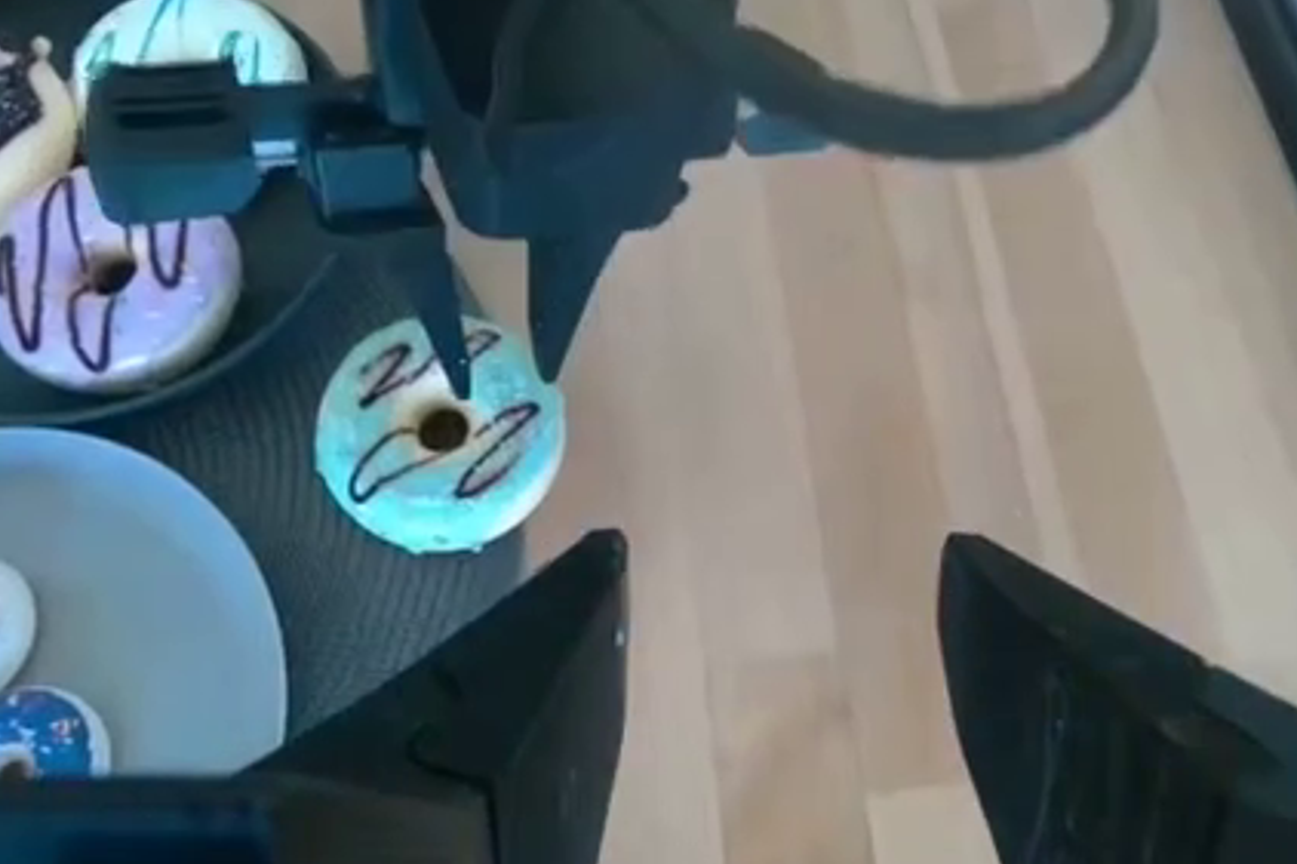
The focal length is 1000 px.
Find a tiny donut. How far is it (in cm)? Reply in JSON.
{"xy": [434, 465], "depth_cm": 32.1}
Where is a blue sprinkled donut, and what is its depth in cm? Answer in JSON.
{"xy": [32, 733], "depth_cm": 28.8}
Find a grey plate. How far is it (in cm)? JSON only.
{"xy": [53, 499], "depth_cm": 33.2}
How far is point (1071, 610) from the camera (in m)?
0.09
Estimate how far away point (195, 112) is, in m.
0.22
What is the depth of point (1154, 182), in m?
0.44
